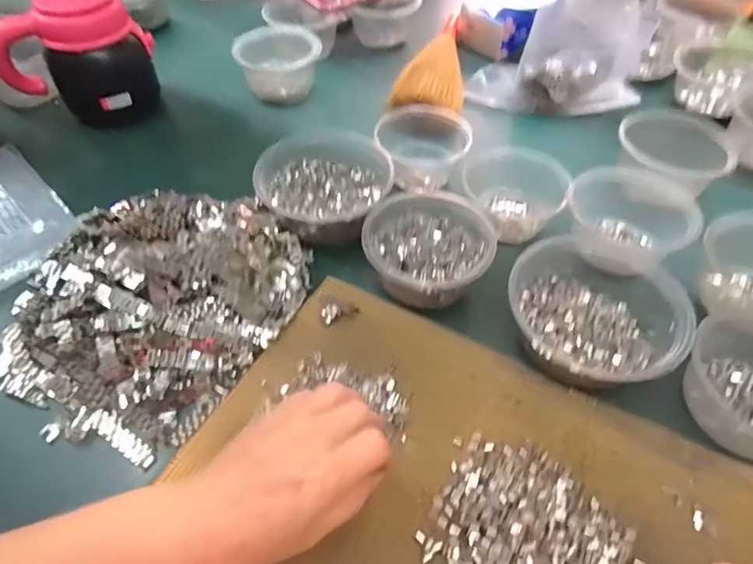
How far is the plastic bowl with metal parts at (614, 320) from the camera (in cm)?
41.1
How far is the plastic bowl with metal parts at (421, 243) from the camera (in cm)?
46.1
